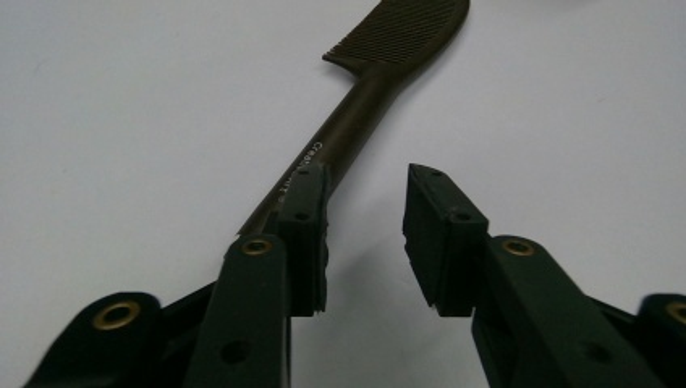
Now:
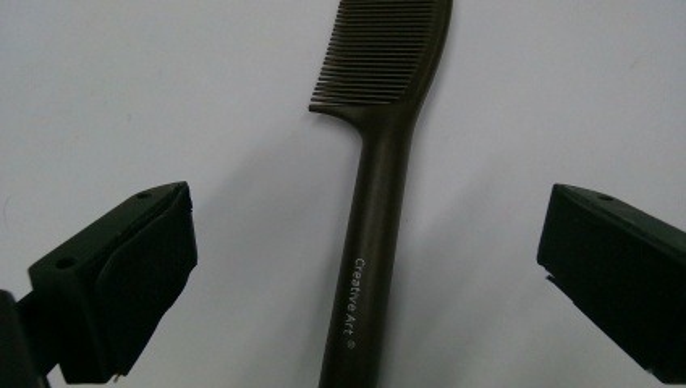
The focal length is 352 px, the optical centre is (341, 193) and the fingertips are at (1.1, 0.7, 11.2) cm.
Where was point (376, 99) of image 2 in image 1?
[379, 58]
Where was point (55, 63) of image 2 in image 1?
out of view
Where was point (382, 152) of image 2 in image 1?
[370, 87]
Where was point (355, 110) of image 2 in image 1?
[358, 62]
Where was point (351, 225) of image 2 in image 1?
[323, 125]
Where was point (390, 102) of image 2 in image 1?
[390, 62]
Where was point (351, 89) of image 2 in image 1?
[362, 50]
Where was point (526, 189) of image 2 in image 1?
[478, 162]
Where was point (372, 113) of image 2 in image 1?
[372, 66]
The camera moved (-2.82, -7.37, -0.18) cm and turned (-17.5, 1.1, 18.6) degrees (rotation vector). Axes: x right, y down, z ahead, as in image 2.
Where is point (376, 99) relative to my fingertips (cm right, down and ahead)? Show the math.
In image 1: (379, 58)
Lens distortion: small
With the camera's turn undone = (379, 58) rotated by (17.5, -1.1, -18.6) degrees = (306, -90)
Parallax in y = -90 - 99 = -189 px
Pixels from centre = -90 - 193 = -283 px
Depth = (focal length · move down - pixels from centre · move ahead) / parallax = (352 · (-7.37) - (-283) · (-0.18)) / (-189) = (-2594.24 - 50.94) / (-189) = -2645.18 / (-189) = 14.0 cm
Right of the camera = (x - centre x) · depth / focal length = (376 - 341) · 14.0 / 352 = 1.4 cm
Down from the camera = (y - centre y) · depth / focal length = (99 - 193) · 14.0 / 352 = -3.7 cm
Offset = (right, down, depth) - fingertips = (1.4, -3.7, 14.0) - (1.1, 0.7, 11.2) = (0.3, -4.4, 2.8) cm
Between the fingers? no
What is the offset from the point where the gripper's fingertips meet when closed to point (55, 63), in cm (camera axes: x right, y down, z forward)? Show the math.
In image 1: out of view, so can't triangulate
Estimated depth ≈ 18.0 cm
Right of the camera ≈ -14.8 cm
Down from the camera ≈ -6.7 cm
Offset = (right, down, depth) - fingertips = (-14.8, -6.7, 18.0) - (1.1, 0.7, 11.2) = (-15.9, -7.4, 6.8) cm
Between the fingers? no
